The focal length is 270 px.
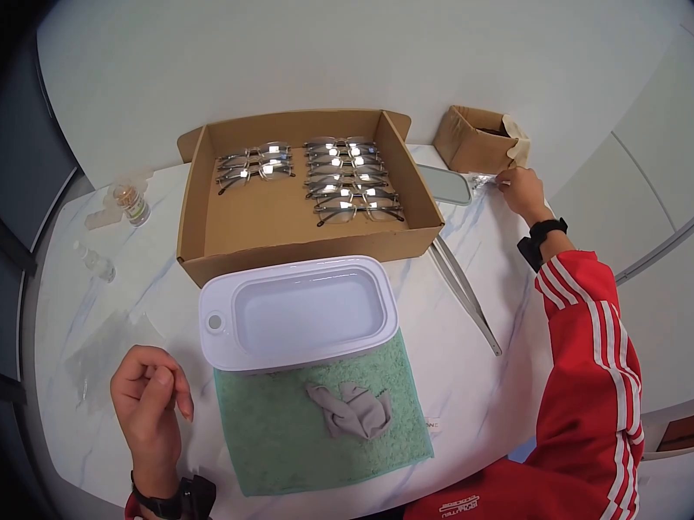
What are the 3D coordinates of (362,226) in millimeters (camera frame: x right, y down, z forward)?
(23, -50, 398)

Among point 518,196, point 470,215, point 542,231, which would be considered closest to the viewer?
point 542,231

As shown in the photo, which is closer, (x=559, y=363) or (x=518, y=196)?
(x=559, y=363)

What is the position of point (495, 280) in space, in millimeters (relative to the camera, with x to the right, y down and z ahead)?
(242, 34, 388)

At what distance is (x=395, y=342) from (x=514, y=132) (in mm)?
514

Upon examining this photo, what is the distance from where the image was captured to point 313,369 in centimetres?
30.2

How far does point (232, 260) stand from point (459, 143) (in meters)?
0.444

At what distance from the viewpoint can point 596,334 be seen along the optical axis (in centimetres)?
19.3

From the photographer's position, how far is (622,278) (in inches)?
36.93

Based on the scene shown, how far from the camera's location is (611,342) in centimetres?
17.5

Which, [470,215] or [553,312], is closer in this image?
[553,312]

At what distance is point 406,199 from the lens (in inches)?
15.87

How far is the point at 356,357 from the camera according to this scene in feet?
1.027

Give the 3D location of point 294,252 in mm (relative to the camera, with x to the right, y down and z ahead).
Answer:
(-57, -8, 286)

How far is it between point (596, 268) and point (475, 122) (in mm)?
385

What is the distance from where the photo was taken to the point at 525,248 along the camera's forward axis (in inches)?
15.07

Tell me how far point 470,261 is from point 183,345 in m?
0.443

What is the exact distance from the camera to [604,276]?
229 millimetres

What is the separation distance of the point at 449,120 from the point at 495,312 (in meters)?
0.369

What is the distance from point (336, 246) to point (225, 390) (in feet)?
0.725

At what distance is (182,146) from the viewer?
39.5 cm

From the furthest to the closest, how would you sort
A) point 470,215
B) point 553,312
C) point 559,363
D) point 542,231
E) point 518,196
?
point 470,215, point 518,196, point 542,231, point 553,312, point 559,363

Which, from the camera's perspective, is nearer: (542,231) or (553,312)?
(553,312)
